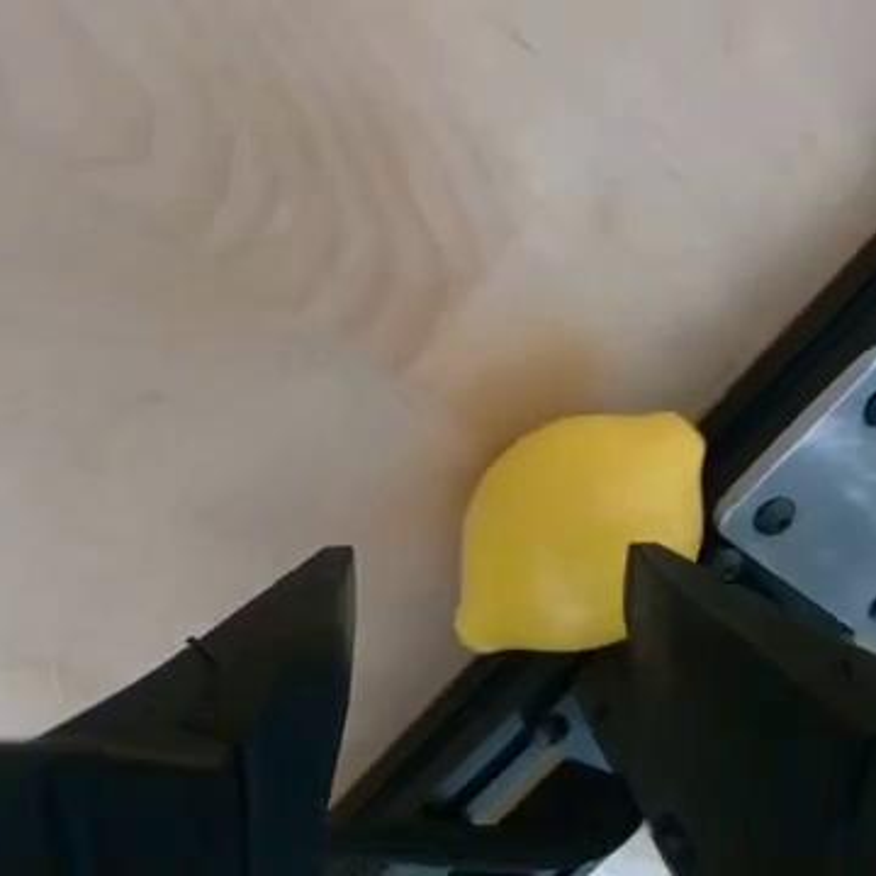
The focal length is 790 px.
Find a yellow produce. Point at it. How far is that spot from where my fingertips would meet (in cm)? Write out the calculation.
Where the fingertips would meet: at (489, 578), depth: about 10.9 cm
Yellow produce: at (577, 536), depth: about 14.8 cm
Ahead = object depth - fingertip depth = 14.8 - 10.9 = 3.9 cm
Right of the fingertips: about 2.0 cm
Down from the fingertips: about -0.1 cm
Straight-line distance = sqrt(ahead^2 + right^2 + down^2) = sqrt(3.9^2 + 2.0^2 + (-0.1)^2) = 4.4 cm
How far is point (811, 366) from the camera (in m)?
0.17
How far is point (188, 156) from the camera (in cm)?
12.6
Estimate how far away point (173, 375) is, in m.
0.14
